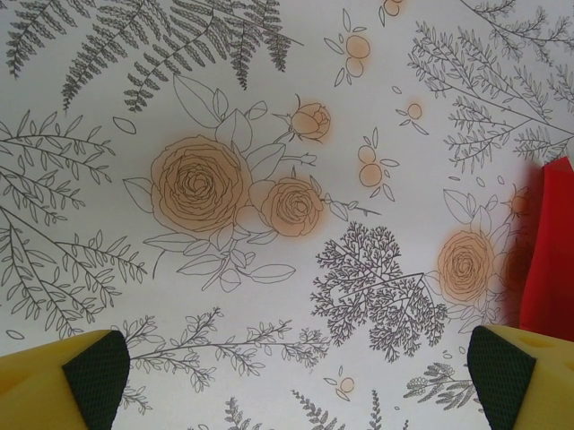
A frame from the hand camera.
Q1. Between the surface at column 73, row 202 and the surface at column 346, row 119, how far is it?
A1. roughly 12 cm

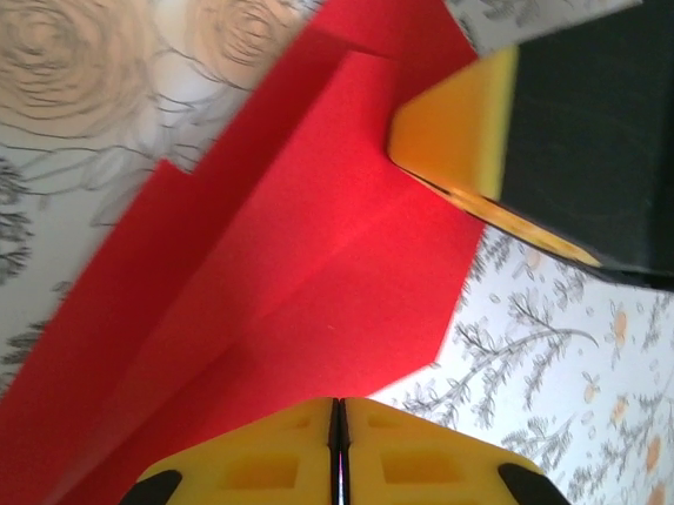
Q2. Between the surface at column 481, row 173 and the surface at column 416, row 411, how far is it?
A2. roughly 9 cm

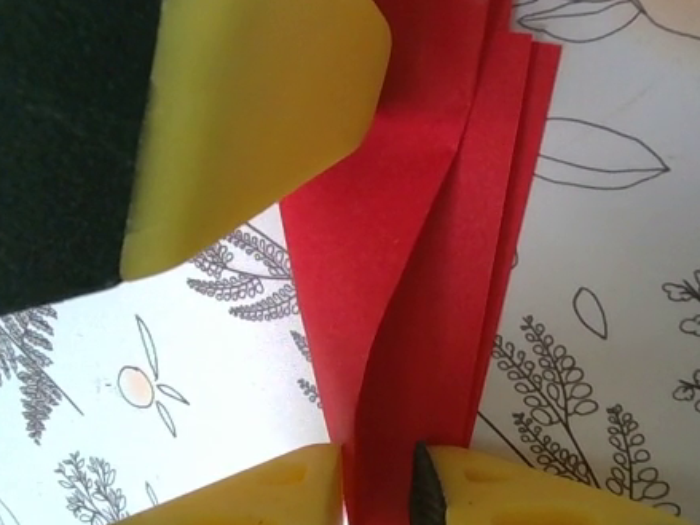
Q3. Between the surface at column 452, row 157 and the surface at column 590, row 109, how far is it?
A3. roughly 2 cm

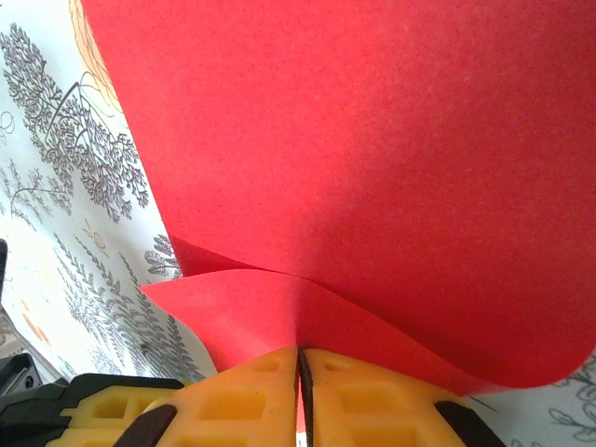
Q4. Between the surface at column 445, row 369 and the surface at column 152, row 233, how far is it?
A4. roughly 9 cm

